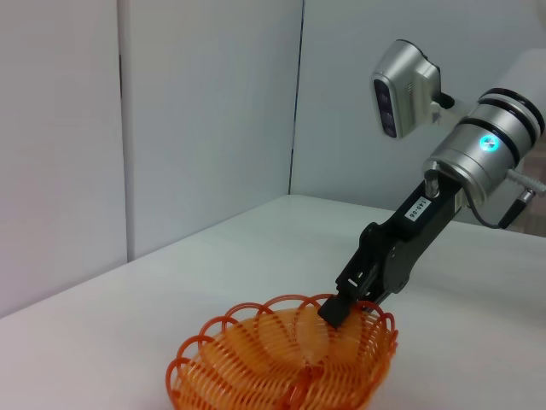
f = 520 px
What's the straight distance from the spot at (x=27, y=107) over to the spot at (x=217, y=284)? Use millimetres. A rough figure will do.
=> Approximately 238 mm.
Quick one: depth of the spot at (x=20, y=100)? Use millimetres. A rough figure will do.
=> Approximately 421 mm.
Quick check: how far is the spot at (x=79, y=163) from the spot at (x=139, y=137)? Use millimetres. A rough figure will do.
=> Approximately 81 mm.
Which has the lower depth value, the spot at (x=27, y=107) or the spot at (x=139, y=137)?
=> The spot at (x=27, y=107).
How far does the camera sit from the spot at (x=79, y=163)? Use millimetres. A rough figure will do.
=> Approximately 487 mm.
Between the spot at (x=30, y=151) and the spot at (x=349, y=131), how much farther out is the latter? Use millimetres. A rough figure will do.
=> Approximately 405 mm.
